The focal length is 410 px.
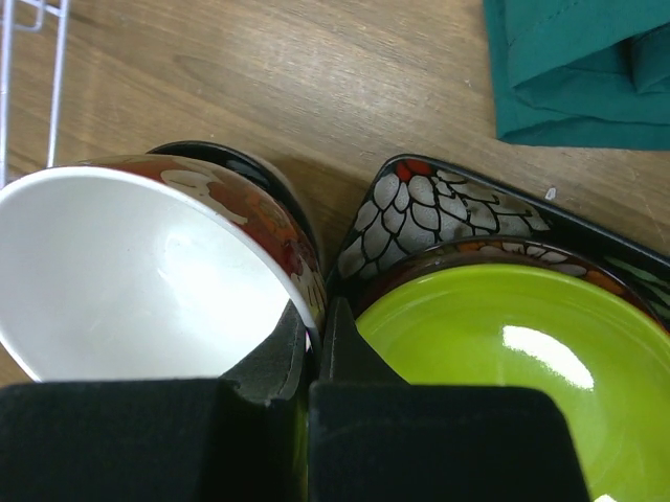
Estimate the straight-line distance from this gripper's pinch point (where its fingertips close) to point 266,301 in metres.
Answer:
0.030

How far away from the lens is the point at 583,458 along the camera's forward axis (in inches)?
6.82

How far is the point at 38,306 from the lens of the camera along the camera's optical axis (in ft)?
0.470

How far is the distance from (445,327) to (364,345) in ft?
0.289

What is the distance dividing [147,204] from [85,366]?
0.067 meters

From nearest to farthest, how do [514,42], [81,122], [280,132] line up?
[514,42] → [280,132] → [81,122]

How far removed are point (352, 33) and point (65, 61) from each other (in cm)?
18.2

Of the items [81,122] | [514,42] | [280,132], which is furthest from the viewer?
[81,122]

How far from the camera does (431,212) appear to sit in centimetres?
19.5

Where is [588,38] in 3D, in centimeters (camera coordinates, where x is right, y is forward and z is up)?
(7.8, 12.6, 6.7)

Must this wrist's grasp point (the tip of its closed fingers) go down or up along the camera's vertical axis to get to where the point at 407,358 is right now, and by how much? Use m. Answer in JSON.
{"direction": "down", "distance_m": 0.028}

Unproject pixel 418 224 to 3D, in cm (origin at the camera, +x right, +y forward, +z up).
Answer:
(3.9, 20.0, 1.4)

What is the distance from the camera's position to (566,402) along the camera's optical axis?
0.559ft

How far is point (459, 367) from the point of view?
182 millimetres

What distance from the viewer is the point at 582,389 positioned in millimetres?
167

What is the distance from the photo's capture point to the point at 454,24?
0.186 m

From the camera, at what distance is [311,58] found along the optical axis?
20.8 cm

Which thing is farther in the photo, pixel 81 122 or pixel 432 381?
pixel 81 122

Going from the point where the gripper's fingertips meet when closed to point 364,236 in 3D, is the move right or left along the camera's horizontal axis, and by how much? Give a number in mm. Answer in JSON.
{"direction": "right", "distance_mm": 19}

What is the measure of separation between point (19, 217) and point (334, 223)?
0.143 m

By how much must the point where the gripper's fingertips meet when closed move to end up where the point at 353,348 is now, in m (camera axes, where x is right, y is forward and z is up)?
(0.010, -0.054, -0.003)

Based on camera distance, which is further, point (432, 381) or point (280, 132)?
point (280, 132)

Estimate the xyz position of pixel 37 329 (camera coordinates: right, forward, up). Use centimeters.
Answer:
(-10.7, 14.4, -2.7)

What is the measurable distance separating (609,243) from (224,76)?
20.4 centimetres

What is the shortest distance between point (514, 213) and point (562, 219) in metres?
0.019

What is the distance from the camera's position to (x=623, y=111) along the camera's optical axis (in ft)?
0.551

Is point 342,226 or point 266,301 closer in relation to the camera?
point 266,301
